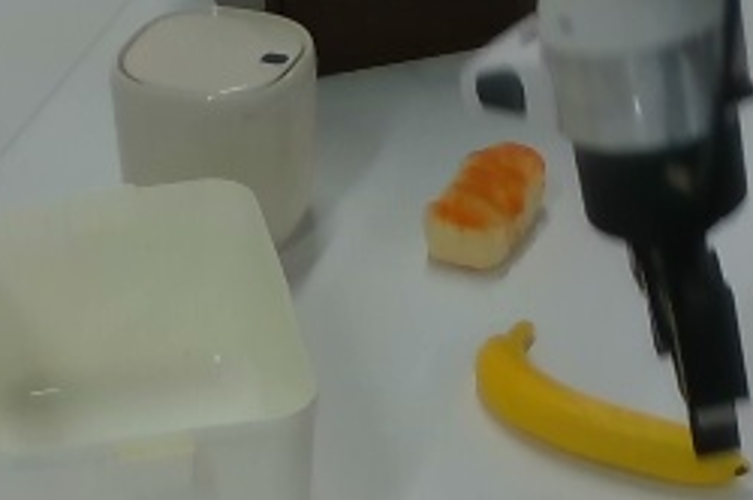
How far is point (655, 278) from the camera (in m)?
0.87
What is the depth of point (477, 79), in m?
0.88
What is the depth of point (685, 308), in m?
0.83
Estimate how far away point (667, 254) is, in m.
0.85
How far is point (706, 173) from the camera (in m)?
0.83
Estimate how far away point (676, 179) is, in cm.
82.7
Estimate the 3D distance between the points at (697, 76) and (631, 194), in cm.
6.5
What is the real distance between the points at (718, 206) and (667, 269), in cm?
3.7
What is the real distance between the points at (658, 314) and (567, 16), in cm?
15.9
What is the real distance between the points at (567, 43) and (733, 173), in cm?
10.4
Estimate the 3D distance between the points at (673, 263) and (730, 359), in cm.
5.1
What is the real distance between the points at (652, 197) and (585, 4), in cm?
10.0
